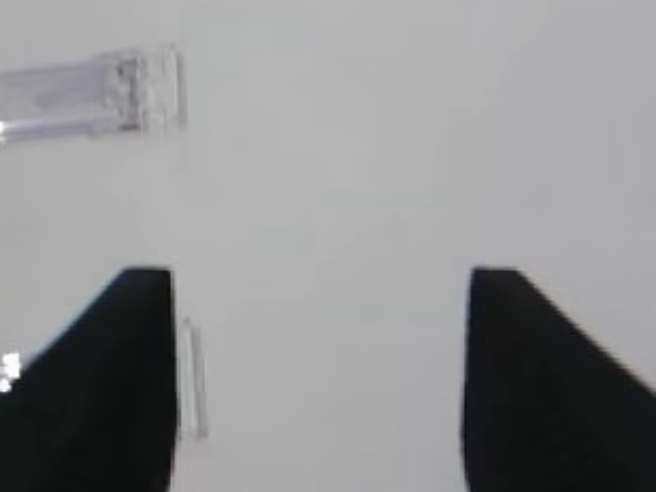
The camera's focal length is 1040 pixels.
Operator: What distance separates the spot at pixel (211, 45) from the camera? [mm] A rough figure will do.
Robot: ~427 millimetres
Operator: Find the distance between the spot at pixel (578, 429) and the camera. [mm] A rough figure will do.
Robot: ~85 millimetres
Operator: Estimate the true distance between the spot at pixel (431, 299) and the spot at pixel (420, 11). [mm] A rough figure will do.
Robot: ~134 millimetres
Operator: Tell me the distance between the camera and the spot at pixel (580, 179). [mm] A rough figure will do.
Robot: ~391 millimetres
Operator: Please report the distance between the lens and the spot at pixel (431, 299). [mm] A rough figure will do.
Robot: ~369 millimetres
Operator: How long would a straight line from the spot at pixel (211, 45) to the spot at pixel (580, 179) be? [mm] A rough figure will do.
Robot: ~159 millimetres
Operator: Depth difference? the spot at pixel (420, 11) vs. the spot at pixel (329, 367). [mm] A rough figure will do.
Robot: ~76 millimetres
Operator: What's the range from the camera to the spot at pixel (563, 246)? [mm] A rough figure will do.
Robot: ~378 millimetres
